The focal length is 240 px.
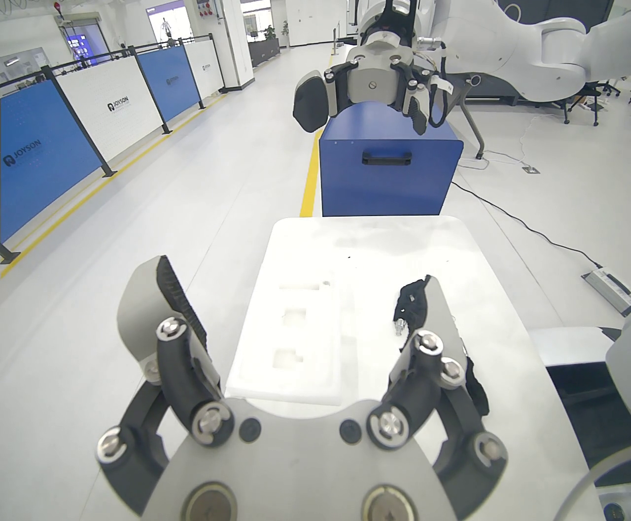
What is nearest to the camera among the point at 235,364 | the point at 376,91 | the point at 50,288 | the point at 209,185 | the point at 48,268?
the point at 376,91

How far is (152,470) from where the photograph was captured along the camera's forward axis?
0.187 feet

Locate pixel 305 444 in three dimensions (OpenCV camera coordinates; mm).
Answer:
(1, 43, 54)

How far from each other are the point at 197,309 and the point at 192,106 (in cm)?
507.8

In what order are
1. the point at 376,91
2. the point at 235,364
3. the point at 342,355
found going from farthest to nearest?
the point at 342,355 → the point at 235,364 → the point at 376,91

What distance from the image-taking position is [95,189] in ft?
8.538

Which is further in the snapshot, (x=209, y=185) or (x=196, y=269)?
(x=209, y=185)

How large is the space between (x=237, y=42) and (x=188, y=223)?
552.2 cm

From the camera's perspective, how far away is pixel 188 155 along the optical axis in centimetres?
295.9

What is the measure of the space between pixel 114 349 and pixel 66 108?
2846 millimetres

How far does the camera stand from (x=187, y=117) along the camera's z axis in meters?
4.321

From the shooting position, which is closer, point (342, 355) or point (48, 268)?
point (342, 355)

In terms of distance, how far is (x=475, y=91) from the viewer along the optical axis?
3240mm

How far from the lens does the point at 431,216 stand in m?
0.747

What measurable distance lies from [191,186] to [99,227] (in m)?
0.892

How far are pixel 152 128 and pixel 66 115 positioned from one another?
1.305 metres

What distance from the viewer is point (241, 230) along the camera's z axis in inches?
70.19

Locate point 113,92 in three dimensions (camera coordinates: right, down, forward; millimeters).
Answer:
(-2402, -2200, 2778)

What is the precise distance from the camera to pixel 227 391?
39.7cm

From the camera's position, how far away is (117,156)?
2.995 m

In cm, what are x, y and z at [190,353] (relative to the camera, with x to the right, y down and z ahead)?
(-3.7, 3.0, 7.8)

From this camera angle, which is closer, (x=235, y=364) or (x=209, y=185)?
(x=235, y=364)

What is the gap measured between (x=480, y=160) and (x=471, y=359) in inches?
102.25
